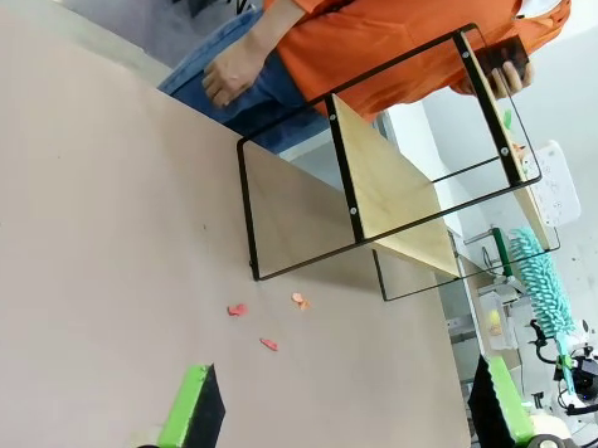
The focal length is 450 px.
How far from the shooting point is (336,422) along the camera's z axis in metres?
0.59

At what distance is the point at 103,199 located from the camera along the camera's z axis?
412mm

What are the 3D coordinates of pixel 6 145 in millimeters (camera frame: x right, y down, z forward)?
(-254, -72, 336)

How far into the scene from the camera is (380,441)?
2.186 ft

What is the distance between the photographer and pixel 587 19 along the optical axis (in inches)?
73.83

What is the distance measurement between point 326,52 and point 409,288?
1.921 feet

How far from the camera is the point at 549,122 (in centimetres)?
268.0

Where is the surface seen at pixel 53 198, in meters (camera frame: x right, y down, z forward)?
(-0.217, -0.026, 0.363)

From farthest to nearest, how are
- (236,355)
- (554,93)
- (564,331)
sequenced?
(554,93), (564,331), (236,355)

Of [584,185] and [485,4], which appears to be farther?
[584,185]

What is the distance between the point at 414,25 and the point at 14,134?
61.7 cm

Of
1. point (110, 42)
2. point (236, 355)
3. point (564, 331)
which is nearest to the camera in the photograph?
point (236, 355)

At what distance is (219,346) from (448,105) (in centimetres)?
228.7

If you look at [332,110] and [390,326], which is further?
[390,326]

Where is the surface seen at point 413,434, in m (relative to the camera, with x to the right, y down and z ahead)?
(0.213, 0.398, 0.777)

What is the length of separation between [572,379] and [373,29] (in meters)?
0.85

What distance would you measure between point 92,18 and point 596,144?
10.892 ft

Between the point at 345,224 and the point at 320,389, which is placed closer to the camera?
the point at 320,389

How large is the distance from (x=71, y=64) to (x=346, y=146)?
33.2cm

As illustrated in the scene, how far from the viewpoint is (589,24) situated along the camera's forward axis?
1.91 m

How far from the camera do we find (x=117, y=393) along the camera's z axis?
1.122ft

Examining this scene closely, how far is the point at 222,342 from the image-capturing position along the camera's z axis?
0.47 metres

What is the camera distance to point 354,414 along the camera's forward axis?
63.6 cm
